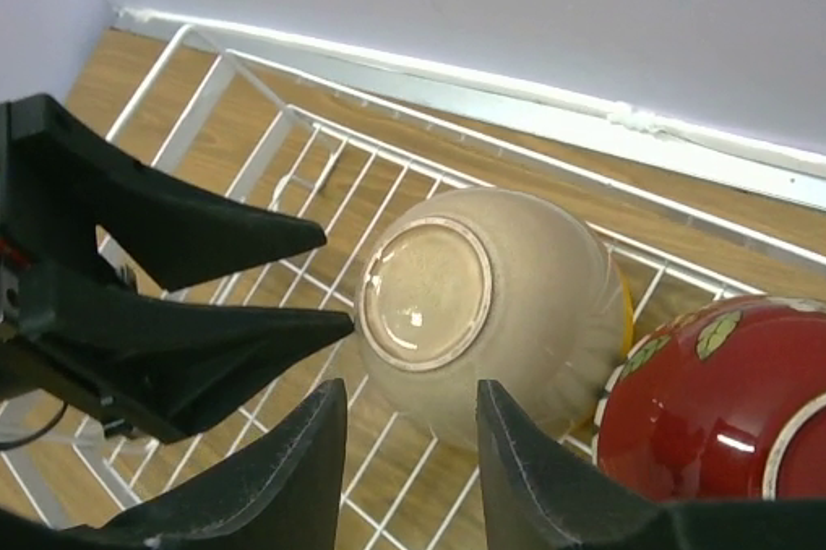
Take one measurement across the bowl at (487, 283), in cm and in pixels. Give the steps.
True size ~ 10.1 cm
Edges: (427, 429), (553, 204)
Size in the image = sqrt((553 - 427)**2 + (429 - 204)**2) = 258 px
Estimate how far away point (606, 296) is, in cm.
24.6
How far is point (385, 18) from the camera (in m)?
0.425
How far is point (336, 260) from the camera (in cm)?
42.8
